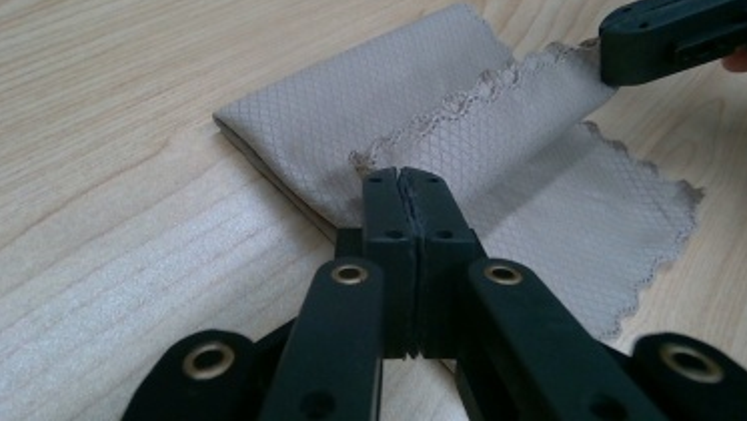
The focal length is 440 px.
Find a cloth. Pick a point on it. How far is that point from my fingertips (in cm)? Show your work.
Where the fingertips would meet: pixel (396, 205), depth: about 11.2 cm
Cloth: pixel (537, 175), depth: about 16.4 cm
Ahead = object depth - fingertip depth = 16.4 - 11.2 = 5.2 cm
Right of the fingertips: about 5.9 cm
Down from the fingertips: about -0.8 cm
Total distance = sqrt(ahead^2 + right^2 + down^2) = sqrt(5.2^2 + 5.9^2 + (-0.8)^2) = 7.9 cm
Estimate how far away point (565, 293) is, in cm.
13.2
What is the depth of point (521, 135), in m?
0.12
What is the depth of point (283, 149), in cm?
12.6
